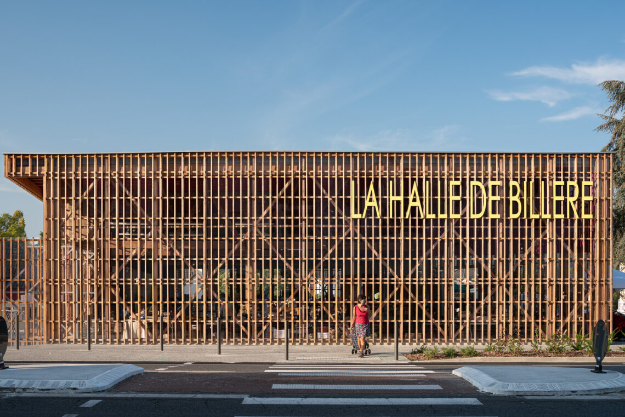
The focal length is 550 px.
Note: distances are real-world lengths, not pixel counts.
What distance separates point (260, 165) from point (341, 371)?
8032 mm

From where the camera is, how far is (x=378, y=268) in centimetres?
1800

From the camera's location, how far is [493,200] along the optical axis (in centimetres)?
1833

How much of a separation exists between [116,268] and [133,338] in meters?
2.42

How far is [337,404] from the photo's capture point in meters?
8.88

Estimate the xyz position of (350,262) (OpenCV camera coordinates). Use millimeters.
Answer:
(1238, 1746, 17922)

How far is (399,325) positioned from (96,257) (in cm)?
1016

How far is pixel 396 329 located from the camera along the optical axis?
50.7 ft

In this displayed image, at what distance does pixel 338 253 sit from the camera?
18047 mm

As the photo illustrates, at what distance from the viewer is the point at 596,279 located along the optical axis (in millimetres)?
18188

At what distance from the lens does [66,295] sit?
18.1 m

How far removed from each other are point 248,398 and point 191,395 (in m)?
1.01

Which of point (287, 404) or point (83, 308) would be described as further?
point (83, 308)

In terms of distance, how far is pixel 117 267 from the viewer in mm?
17812

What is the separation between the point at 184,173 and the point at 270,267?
4191 millimetres

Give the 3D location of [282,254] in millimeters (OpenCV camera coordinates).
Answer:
(-991, 1501, 17969)

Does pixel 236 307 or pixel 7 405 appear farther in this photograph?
pixel 236 307

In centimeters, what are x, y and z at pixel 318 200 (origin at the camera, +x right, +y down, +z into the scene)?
(19, -27, 1823)

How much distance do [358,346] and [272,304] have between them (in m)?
3.42

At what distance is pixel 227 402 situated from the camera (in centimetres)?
896

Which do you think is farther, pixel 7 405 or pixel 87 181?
pixel 87 181
